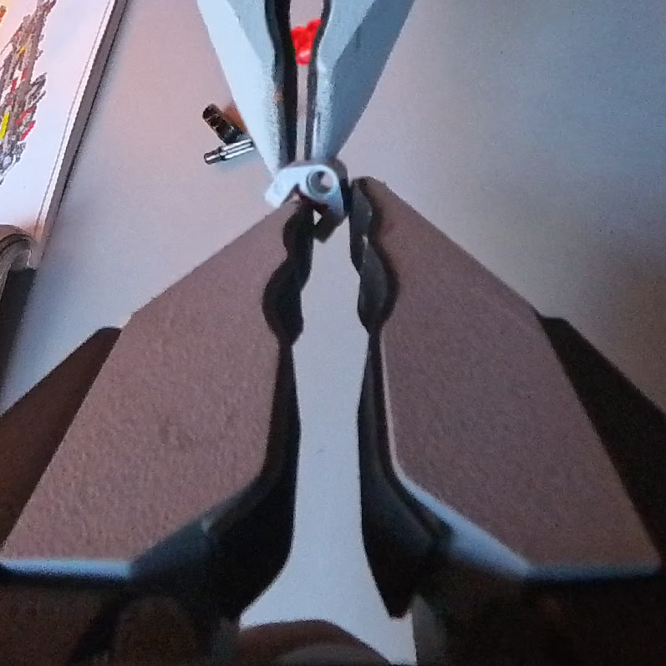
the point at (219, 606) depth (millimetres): 77
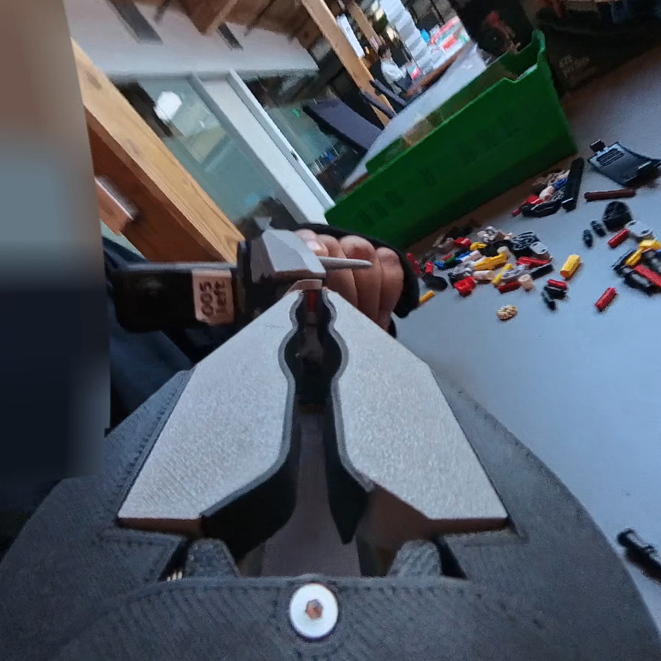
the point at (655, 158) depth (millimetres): 308
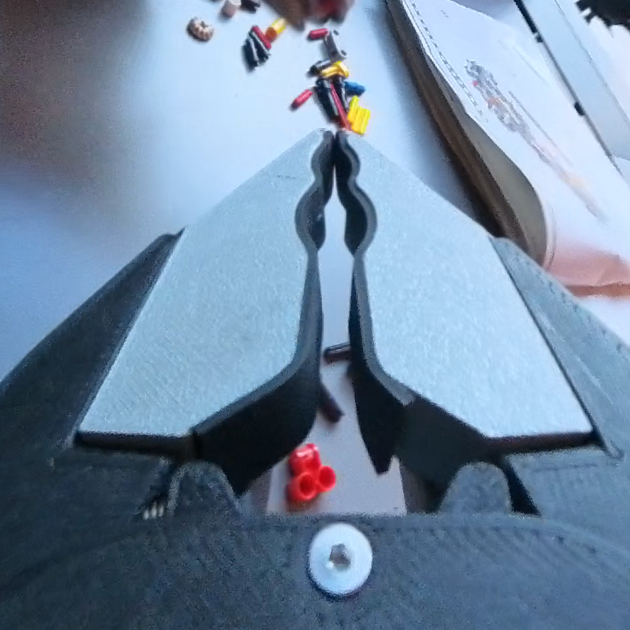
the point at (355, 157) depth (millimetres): 115
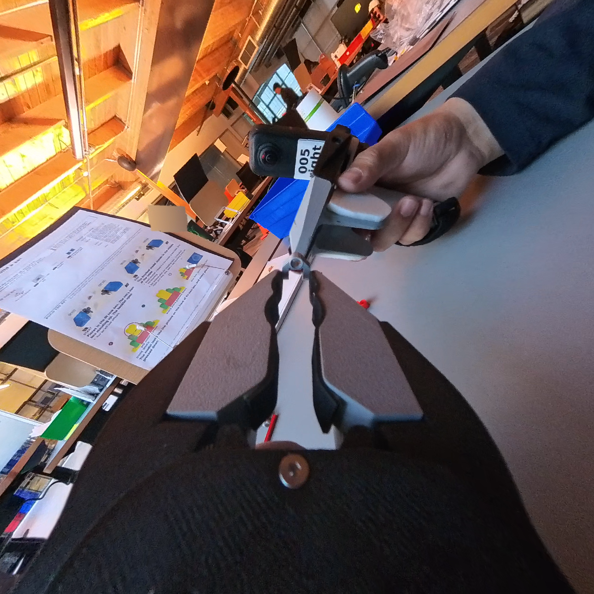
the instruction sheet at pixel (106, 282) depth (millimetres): 505
